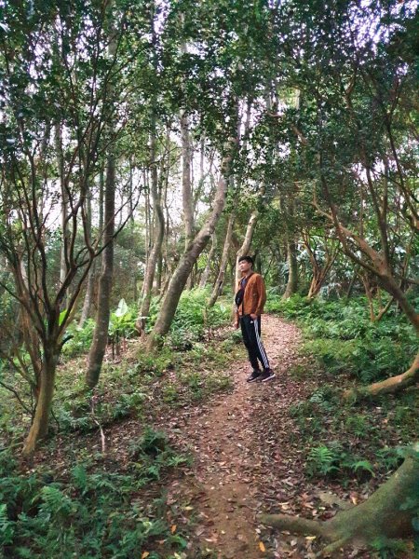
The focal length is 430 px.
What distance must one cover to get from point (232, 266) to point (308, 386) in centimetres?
2292

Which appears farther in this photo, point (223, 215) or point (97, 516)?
point (223, 215)

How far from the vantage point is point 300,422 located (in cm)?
571

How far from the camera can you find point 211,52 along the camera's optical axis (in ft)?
19.7

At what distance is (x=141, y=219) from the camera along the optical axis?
33.1 meters

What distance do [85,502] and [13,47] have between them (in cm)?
506

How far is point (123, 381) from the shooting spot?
8.32 metres

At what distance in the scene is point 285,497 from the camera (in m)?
4.29

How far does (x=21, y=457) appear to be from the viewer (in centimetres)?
568

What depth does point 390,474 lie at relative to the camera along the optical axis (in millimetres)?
4281

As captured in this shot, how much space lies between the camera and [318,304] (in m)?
16.5

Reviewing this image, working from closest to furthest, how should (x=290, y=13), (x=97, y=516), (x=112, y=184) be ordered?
(x=97, y=516), (x=290, y=13), (x=112, y=184)

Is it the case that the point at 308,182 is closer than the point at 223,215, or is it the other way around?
the point at 308,182

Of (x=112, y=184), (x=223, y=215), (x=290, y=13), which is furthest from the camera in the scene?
(x=223, y=215)

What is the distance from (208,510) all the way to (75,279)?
19.5m

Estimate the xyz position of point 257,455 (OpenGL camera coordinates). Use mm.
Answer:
(587, -2149, -5215)

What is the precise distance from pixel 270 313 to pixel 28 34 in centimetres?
1469

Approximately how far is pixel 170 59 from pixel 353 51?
2.49 metres

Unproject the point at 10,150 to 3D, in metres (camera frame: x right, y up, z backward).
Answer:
(-2.29, 1.48, -4.90)

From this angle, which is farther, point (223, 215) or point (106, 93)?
point (223, 215)

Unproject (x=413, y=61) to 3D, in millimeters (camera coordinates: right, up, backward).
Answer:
(2243, 2397, -4676)

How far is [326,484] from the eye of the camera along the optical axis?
436cm

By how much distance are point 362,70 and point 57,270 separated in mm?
20696
